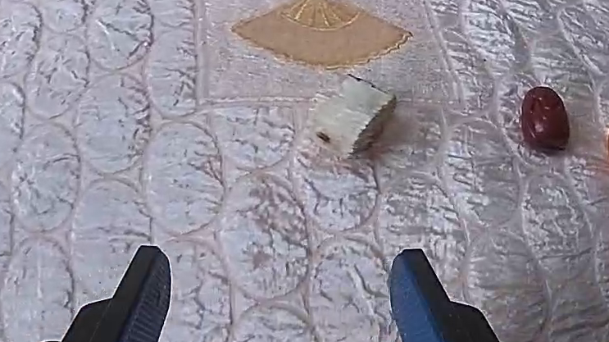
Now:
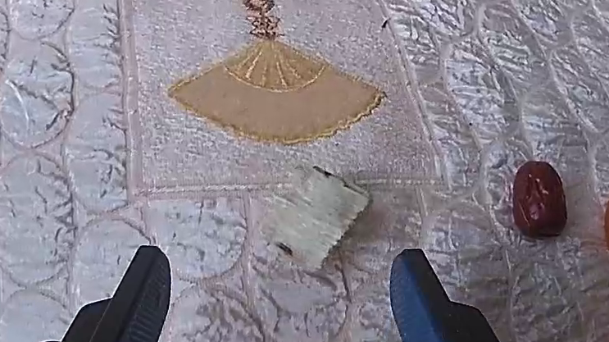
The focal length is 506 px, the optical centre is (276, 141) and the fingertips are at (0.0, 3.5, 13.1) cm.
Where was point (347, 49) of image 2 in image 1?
[380, 0]
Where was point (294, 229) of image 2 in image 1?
[331, 118]
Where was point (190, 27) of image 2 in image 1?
out of view
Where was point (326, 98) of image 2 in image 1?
[362, 35]
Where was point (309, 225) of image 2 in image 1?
[343, 114]
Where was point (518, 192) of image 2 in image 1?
[524, 110]
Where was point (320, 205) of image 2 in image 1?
[352, 98]
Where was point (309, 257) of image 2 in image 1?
[343, 142]
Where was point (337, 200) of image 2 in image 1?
[366, 95]
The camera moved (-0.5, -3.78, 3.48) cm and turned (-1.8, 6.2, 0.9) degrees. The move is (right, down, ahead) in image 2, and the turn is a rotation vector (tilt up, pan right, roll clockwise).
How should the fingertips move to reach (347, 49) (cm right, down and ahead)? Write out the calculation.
Same point in image 1: (380, 0)
Lens distortion: too large to triangulate
Estimated depth: about 19.3 cm
Right of the camera = (x - centre x) * depth / focal length = (347 - 276) * 19.3 / 506 = 2.7 cm
Down from the camera = (y - centre y) * depth / focal length = (49 - 141) * 19.3 / 506 = -3.5 cm
From the fingertips = (right, down, depth) - fingertips = (2.7, -3.5, 19.3) - (0.0, 3.5, 13.1) = (2.7, -7.0, 6.2) cm
Between the fingers? no
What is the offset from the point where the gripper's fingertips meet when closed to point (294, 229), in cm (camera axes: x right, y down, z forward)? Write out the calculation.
Same point in image 1: (331, 118)
Lens distortion: small
Without the rotation = (331, 118) rotated by (1.8, -6.2, -0.9) degrees = (276, 102)
Disparity in y = 102 - 229 = -127 px
Pixels from centre = 102 - 141 = -39 px
Depth = (focal length * move down - pixels from centre * move ahead) / disparity = (506 * (-3.78) - (-39) * 3.48) / (-127) = (-1912.68 - (-135.72)) / (-127) = -1776.96 / (-127) = 14.0 cm
Right of the camera = (x - centre x) * depth / focal length = (294 - 276) * 14.0 / 506 = 0.5 cm
Down from the camera = (y - centre y) * depth / focal length = (229 - 141) * 14.0 / 506 = 2.4 cm
From the fingertips = (right, down, depth) - fingertips = (0.5, 2.4, 14.0) - (0.0, 3.5, 13.1) = (0.5, -1.1, 0.9) cm
Between the fingers? maybe
